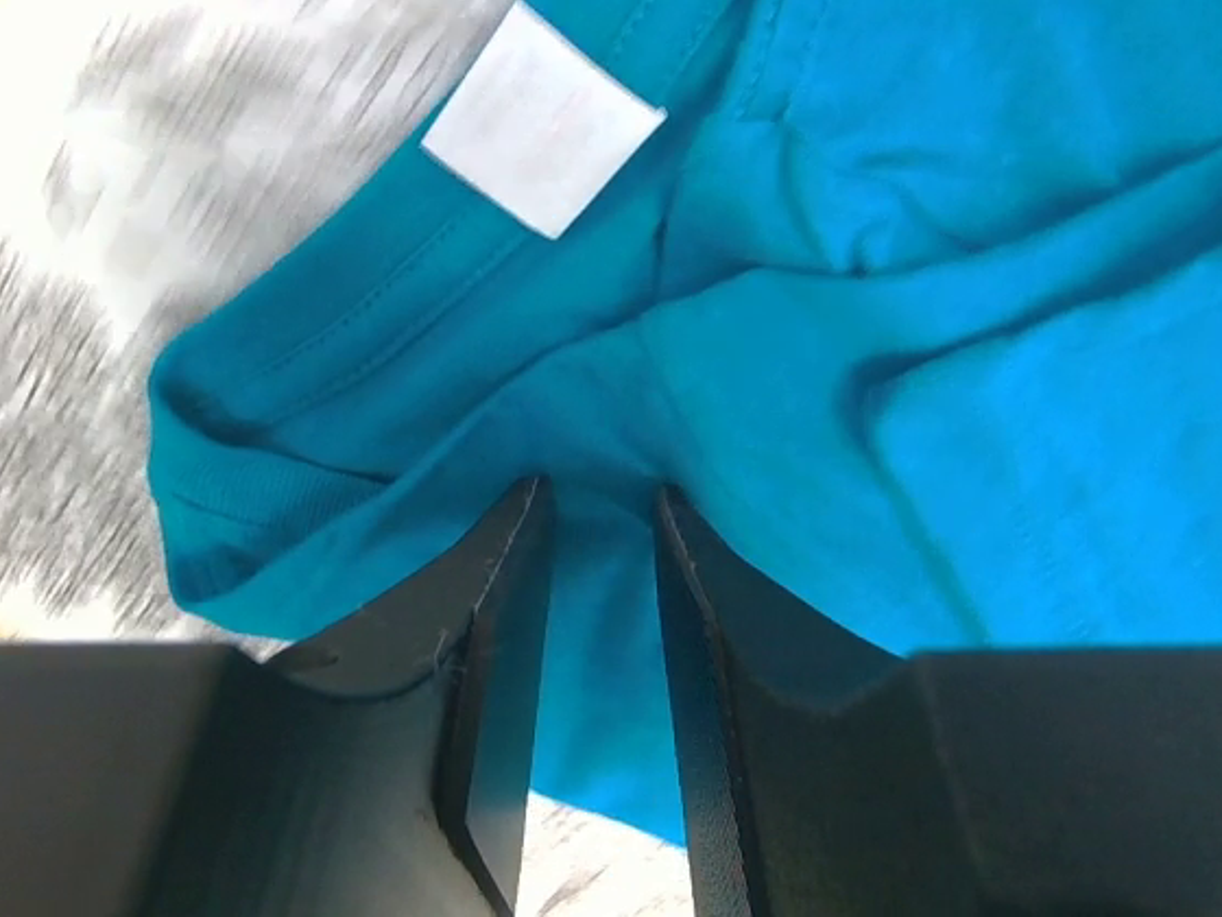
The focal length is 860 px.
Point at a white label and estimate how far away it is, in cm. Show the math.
Position in the image: (537, 129)
Opposite edges: (468, 73), (608, 180)
Span in pixels = √((608 - 468)² + (180 - 73)²) = 176 px
Real span ≈ 2.4 cm
Depth = focal length × real span / span in pixels = 860 × 2.4 / 176 = 11.7 cm
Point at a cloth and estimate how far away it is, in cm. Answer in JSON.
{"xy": [943, 295], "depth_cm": 12.7}
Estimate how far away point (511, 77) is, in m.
0.116
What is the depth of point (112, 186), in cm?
12.9
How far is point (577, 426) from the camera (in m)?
0.138
